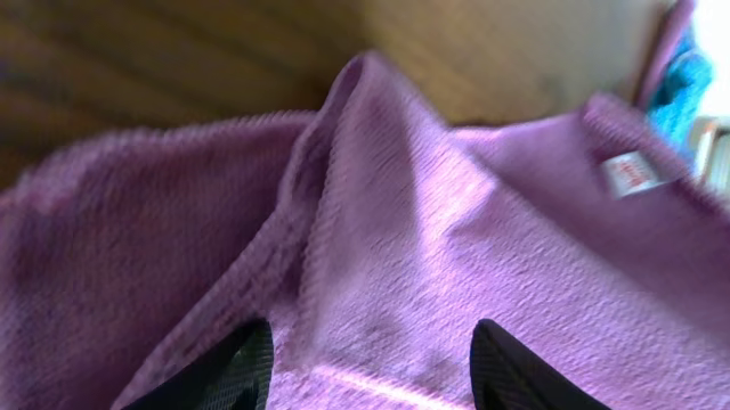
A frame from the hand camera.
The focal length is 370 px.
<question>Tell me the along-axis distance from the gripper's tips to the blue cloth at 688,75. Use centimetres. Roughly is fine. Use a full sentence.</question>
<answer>Along the tool axis, the blue cloth at 688,75 sits beyond the tool tip by 31 centimetres.</answer>
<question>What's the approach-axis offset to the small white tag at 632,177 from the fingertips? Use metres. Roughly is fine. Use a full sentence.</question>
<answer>The approach depth from the fingertips to the small white tag at 632,177 is about 0.10 metres.</answer>
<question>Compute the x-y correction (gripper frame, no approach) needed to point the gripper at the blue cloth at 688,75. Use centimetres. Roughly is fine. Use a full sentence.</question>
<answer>The alignment correction needed for the blue cloth at 688,75 in the tool frame is 32 centimetres to the right and 3 centimetres up.</answer>
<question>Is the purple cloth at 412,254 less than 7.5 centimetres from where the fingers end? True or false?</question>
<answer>True</answer>
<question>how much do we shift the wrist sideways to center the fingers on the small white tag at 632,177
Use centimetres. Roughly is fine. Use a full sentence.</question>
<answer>The sideways correction needed to align the end effector with the small white tag at 632,177 is 13 centimetres to the right.</answer>
